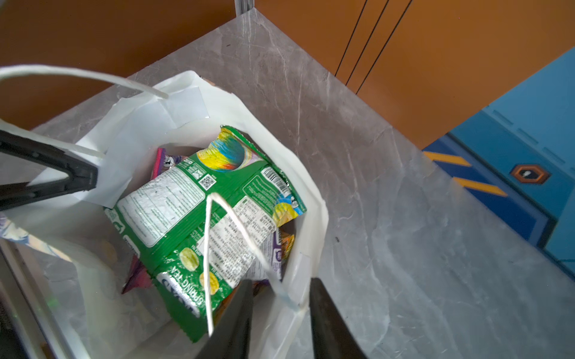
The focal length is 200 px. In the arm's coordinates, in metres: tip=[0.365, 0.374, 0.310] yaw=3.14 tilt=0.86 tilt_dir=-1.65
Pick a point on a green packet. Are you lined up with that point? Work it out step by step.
Green packet: pixel (158, 217)
Where the gripper would land if it went straight down: (264, 269)
Gap right in the picture ≈ -0.095 m
Gap up in the picture ≈ 0.045 m
Picture right, in the arm's axes = (cos(yaw), sin(yaw)) = (cos(3.14), sin(3.14)) = (-1.000, 0.002)
Picture up, in the arm's axes = (-sin(yaw), cos(yaw)) = (-0.002, -1.000)
Move = gap right × picture right + gap up × picture up = -0.095 × (-1.000, 0.002) + 0.045 × (-0.002, -1.000) = (0.095, -0.045) m
New position = tip + move = (0.365, 0.374) + (0.095, -0.045) = (0.460, 0.329) m
Distance to move = √(0.095² + (-0.045)²) = 0.105 m
Lined up (within 0.02 m)? 0.105 ≥ 0.02, so no
